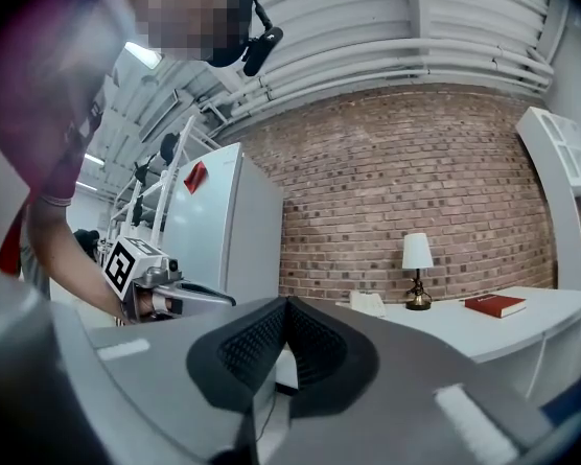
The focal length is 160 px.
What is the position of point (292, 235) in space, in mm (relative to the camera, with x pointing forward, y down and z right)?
(1152, 23, 12)

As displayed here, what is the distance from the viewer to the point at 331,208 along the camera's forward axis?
106.3 cm

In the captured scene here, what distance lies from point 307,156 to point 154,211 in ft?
5.43

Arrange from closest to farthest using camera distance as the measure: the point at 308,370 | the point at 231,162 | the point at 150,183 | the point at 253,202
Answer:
the point at 308,370 → the point at 231,162 → the point at 253,202 → the point at 150,183

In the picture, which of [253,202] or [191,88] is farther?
[191,88]

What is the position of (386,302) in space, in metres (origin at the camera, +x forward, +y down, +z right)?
(0.815, 0.419, 0.560)

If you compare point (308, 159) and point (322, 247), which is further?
point (308, 159)

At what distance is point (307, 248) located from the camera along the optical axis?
1.08 m

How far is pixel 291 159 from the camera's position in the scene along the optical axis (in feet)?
4.21

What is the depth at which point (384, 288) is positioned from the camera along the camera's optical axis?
837mm

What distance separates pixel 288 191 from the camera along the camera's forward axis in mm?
1233

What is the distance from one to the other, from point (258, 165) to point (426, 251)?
4.817ft

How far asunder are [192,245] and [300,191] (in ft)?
2.74

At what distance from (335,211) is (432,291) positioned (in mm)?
780

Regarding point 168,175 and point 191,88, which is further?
point 191,88

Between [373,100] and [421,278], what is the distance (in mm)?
1478

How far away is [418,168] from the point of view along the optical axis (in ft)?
2.78

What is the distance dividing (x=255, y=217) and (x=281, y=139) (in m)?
1.00

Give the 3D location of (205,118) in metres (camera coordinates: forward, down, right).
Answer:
(1.517, -1.370, -1.042)

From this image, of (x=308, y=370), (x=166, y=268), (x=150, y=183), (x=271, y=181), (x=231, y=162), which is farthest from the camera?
(x=150, y=183)

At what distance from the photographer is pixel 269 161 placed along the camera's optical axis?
1.39 metres

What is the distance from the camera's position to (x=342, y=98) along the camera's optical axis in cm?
119.0

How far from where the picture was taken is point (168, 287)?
17.2 centimetres
